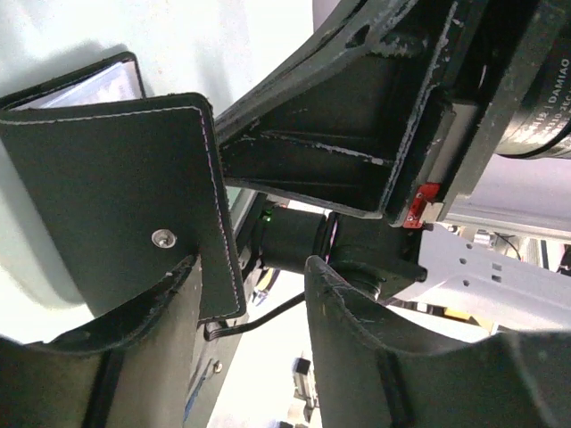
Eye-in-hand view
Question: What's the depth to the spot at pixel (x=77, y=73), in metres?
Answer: 0.151 m.

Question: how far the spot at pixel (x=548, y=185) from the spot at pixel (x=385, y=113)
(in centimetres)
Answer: 61.4 cm.

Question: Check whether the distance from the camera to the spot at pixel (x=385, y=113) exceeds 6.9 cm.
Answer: Yes.

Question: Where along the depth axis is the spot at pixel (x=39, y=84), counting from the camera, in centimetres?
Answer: 13.8 cm.

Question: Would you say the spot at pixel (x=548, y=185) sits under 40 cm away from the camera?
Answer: No.

